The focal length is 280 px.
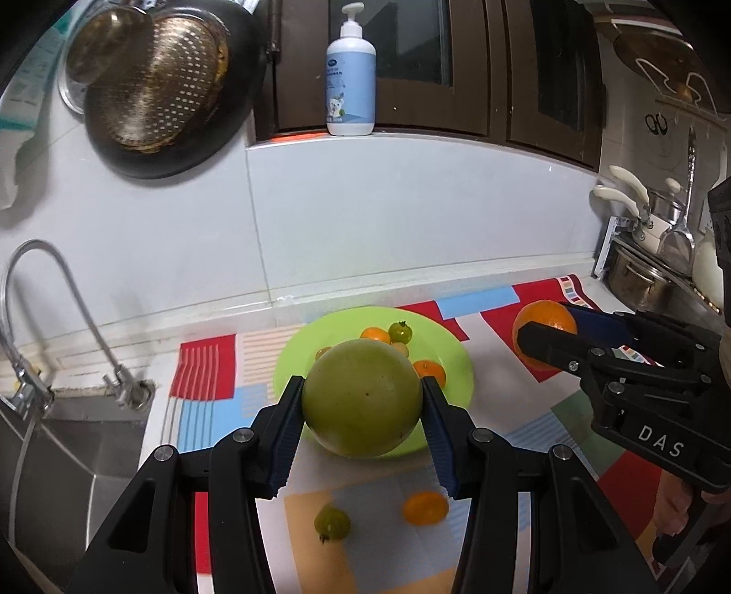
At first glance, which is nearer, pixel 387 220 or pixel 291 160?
pixel 291 160

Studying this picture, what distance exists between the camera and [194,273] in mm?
317

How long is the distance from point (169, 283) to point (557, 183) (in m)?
0.642

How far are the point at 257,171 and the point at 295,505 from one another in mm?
338

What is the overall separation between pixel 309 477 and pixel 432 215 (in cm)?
34.6

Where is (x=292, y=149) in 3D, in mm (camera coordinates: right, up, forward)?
(-78, 180, 269)

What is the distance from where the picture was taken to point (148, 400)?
0.931 ft

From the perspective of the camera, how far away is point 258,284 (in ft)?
1.160

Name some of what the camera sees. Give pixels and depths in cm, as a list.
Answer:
- small green fruit (332, 523): 16.3 cm
- small orange fruit (425, 507): 16.8 cm
- green plate (459, 361): 30.8 cm
- big green fruit (361, 396): 8.9 cm

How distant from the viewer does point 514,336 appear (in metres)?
0.140

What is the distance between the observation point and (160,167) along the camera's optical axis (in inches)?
8.38

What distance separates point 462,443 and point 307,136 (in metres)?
0.335

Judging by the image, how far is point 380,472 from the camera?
0.726 feet

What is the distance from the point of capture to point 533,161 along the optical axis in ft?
1.129

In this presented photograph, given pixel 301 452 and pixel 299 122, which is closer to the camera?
pixel 301 452

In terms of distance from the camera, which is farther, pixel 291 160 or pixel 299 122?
pixel 299 122

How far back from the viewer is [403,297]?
1.334 ft

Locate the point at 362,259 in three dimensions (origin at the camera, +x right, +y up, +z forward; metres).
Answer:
(0.000, 0.069, 0.374)
